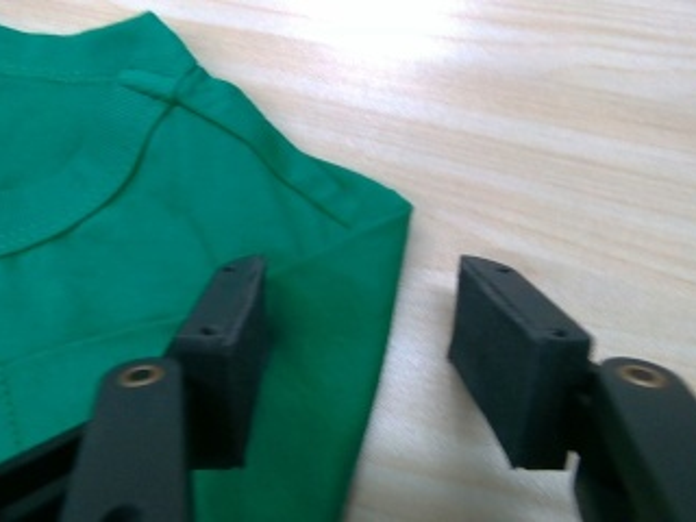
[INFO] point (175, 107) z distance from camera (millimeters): 132
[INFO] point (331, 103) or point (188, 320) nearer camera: point (188, 320)
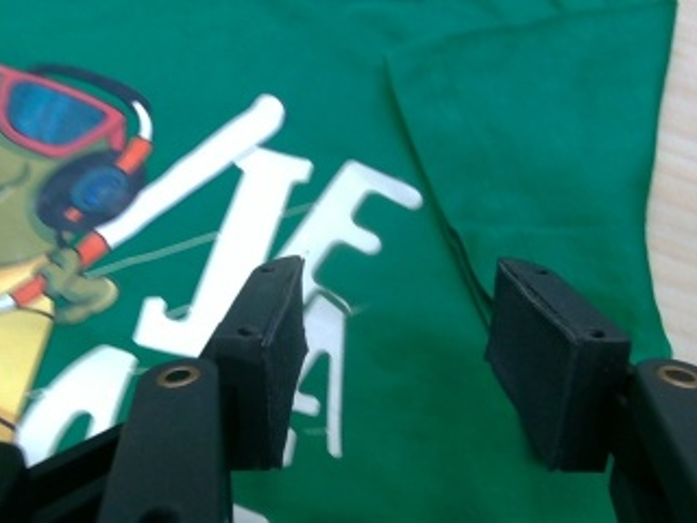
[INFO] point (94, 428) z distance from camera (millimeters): 119
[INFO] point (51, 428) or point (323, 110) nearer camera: point (51, 428)
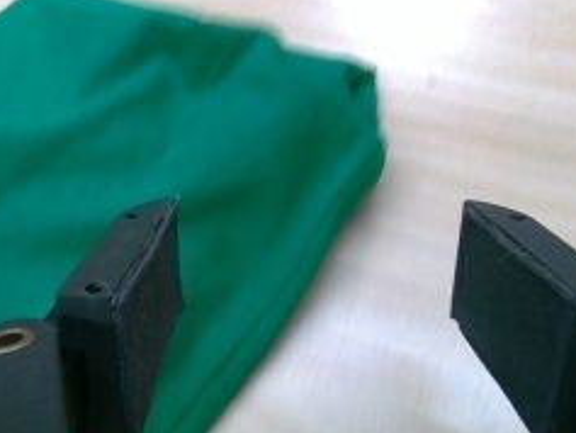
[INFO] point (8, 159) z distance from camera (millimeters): 176
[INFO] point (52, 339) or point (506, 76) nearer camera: point (52, 339)
